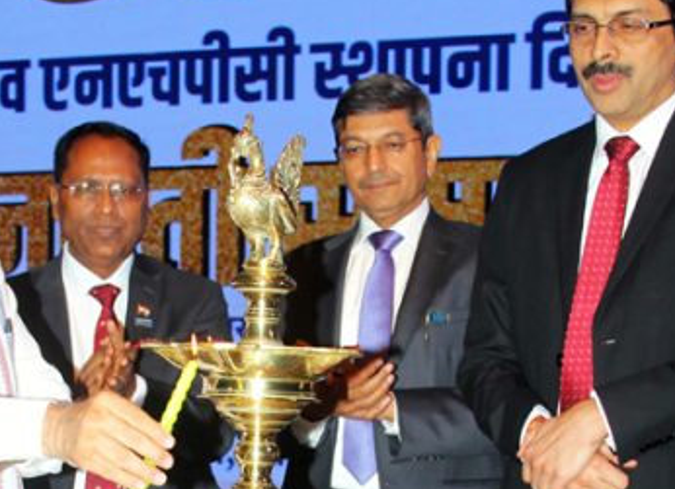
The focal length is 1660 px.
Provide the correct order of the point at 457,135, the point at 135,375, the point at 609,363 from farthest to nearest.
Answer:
the point at 457,135
the point at 135,375
the point at 609,363

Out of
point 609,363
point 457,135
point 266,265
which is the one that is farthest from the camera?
point 457,135

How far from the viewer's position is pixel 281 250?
1.85 metres

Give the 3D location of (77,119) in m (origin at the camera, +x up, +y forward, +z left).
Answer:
(0.48, 6.34, 1.00)

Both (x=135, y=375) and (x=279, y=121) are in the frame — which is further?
(x=279, y=121)

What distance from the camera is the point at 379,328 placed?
130 inches

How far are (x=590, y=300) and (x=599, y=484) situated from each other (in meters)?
0.31

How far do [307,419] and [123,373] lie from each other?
14.8 inches

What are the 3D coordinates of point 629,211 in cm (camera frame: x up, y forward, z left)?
(5, 261, -45)

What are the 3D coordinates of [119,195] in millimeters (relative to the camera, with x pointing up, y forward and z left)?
(104, 3534, 465)

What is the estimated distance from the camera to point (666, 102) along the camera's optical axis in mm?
2649

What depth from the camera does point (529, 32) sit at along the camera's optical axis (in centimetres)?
574

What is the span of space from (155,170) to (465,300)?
3161 millimetres

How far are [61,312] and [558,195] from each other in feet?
4.20

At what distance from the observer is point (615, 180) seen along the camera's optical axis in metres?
2.62

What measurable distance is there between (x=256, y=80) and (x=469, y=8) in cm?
83

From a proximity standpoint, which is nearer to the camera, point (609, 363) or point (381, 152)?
point (609, 363)

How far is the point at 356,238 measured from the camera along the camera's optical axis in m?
3.48

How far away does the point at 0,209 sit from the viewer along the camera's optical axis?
6.49 m

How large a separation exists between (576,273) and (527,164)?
0.82 ft

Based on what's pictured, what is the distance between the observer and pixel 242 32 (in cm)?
612

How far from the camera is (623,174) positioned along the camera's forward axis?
262 centimetres

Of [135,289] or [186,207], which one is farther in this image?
[186,207]
